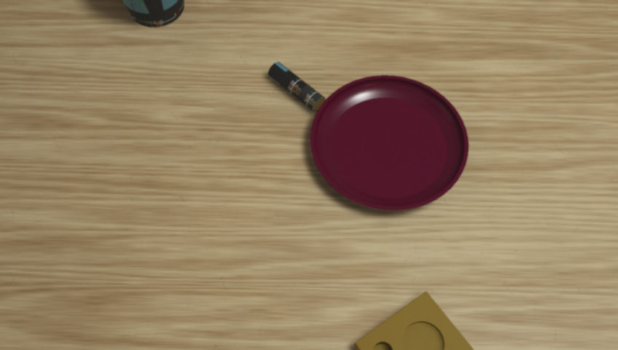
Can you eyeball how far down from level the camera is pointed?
62 degrees
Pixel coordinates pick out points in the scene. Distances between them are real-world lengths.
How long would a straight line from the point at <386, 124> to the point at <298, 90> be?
0.09 m
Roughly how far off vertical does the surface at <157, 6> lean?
5 degrees
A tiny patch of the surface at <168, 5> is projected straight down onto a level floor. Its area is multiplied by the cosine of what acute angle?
85 degrees
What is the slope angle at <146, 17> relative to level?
84 degrees
